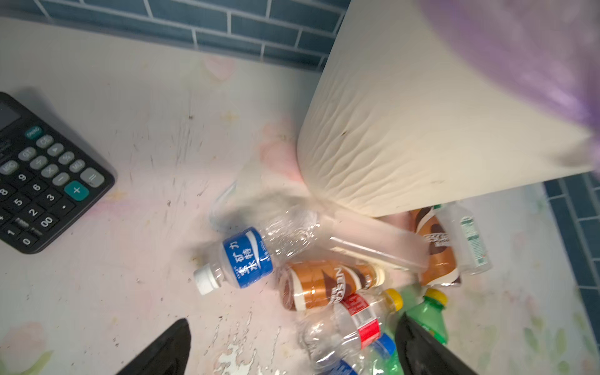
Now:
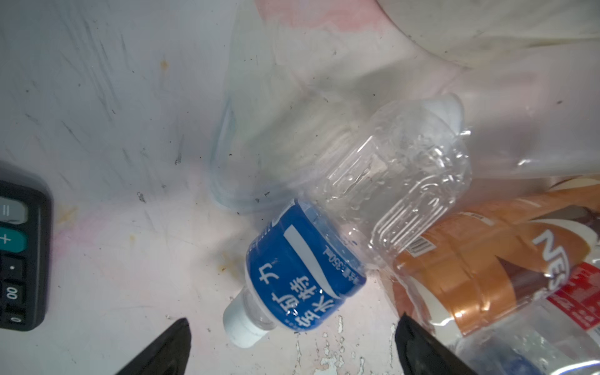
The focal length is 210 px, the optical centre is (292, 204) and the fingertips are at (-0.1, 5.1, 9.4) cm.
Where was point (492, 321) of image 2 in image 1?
[317, 302]
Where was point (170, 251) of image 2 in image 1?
[167, 237]
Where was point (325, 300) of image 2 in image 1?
[254, 263]
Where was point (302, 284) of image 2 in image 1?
[248, 251]
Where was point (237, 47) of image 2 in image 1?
[247, 166]
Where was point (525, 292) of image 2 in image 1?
[329, 293]
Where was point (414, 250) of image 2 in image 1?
[295, 263]
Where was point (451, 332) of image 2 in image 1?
[300, 300]
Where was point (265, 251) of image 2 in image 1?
[234, 238]
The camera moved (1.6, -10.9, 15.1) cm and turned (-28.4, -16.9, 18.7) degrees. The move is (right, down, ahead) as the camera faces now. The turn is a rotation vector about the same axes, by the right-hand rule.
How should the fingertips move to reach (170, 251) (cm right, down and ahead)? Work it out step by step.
In image 1: (167, 237)
Lens distortion: small
Corrected for the turn = (167, 237) rotated by (28.4, 16.9, -18.7) degrees = (238, 159)
Disparity in y = 159 - 251 = -92 px
Pixels from centre = 159 - 204 = -45 px
Depth = (focal length × move down - pixels from centre × move ahead) / disparity = (210 × (-10.9) - (-45) × 15.1) / (-92) = (-2289 - (-679.5)) / (-92) = -1609.5 / (-92) = 17.5 cm
Right of the camera ≈ -10.1 cm
Down from the camera ≈ 3.6 cm
From the fingertips = (right, down, depth) - fingertips = (-10.1, 3.6, 17.5) - (-0.1, 5.1, 9.4) = (-10.0, -1.5, 8.1) cm
Between the fingers? no
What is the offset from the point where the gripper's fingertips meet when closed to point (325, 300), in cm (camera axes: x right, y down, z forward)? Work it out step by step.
In image 1: (254, 263)
Lens distortion: small
Corrected for the turn = (254, 263) rotated by (28.4, 16.9, -18.7) degrees = (320, 156)
Disparity in y = 156 - 300 = -144 px
Pixels from centre = 156 - 204 = -48 px
Depth = (focal length × move down - pixels from centre × move ahead) / disparity = (210 × (-10.9) - (-48) × 15.1) / (-144) = (-2289 - (-724.8)) / (-144) = -1564.2 / (-144) = 10.9 cm
Right of the camera ≈ 1.7 cm
Down from the camera ≈ 4.6 cm
From the fingertips = (right, down, depth) - fingertips = (1.7, 4.6, 10.9) - (-0.1, 5.1, 9.4) = (1.8, -0.5, 1.5) cm
Between the fingers? maybe
